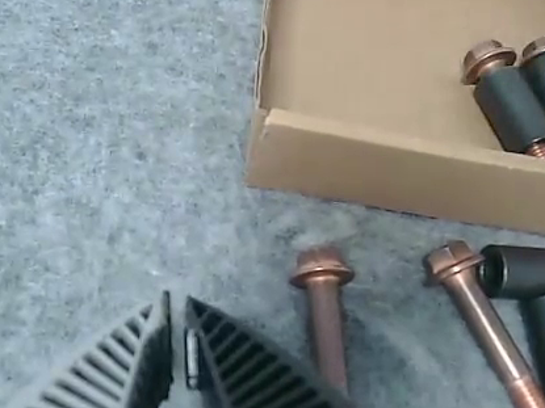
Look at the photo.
What distance separates the point at <519, 142> from the camera? (Unit: millimetres) 225mm
What depth does the camera see the cardboard box @ <397, 185> at? (Unit: millimetres) 197mm
Estimate depth: the grey carpet @ <17, 101>. (Unit: millimetres) 210mm
